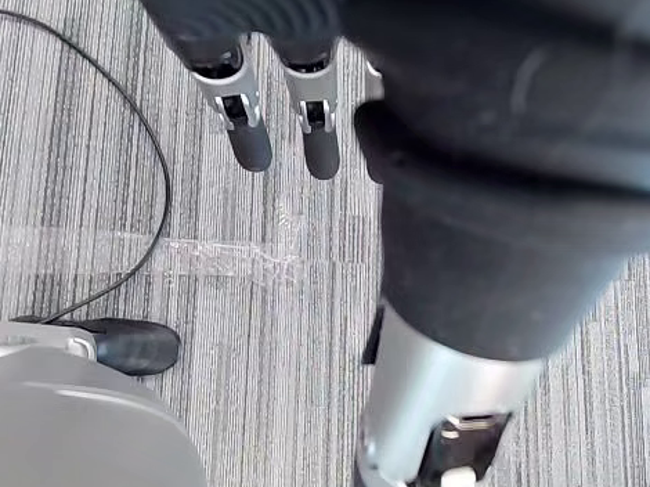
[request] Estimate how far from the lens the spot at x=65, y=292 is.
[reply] 55.8 cm.
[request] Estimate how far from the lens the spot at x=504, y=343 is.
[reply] 6.2 cm.
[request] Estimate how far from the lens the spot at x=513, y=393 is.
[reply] 6.9 cm.
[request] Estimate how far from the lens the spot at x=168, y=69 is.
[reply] 61.4 cm.
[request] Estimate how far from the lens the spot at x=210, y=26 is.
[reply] 7.0 cm.
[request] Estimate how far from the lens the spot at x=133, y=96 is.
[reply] 60.0 cm.
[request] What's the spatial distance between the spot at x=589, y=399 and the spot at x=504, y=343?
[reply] 91.4 cm.
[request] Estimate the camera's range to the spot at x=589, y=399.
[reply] 77.2 cm.
